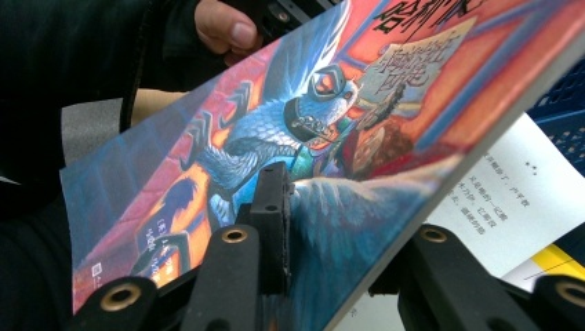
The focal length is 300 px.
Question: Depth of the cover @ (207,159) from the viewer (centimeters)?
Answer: about 13.4 centimeters

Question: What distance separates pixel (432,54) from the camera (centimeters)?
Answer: about 7.8 centimeters

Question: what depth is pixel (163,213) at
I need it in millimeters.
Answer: about 124 millimeters

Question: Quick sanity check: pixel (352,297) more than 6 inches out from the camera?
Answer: no

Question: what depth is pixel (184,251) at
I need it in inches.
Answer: about 4.1 inches

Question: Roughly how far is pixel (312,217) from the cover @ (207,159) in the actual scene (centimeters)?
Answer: about 6.6 centimeters

